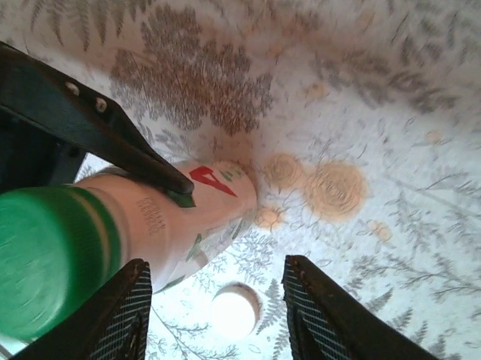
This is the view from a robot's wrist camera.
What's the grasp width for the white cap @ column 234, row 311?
4.0 cm
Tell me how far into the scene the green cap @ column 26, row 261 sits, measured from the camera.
8.3 cm
